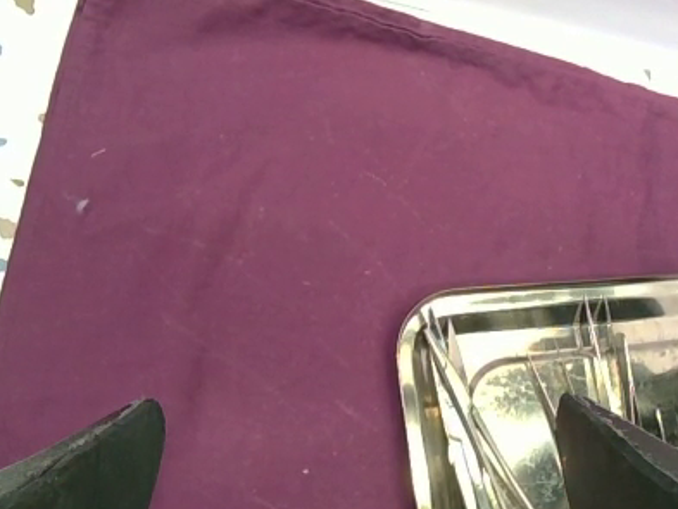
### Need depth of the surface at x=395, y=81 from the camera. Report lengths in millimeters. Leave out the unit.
371

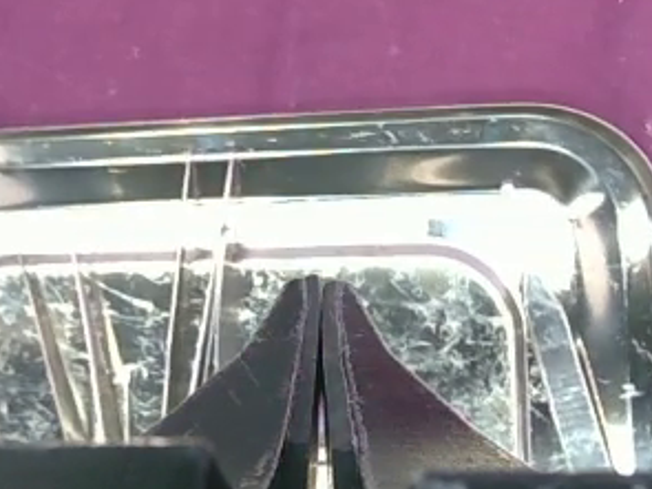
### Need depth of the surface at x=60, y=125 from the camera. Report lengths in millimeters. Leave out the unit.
253

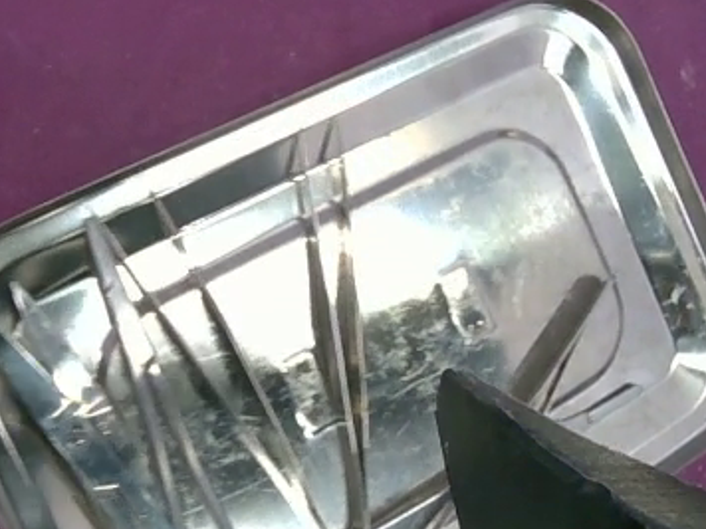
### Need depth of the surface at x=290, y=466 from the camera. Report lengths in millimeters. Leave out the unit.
231

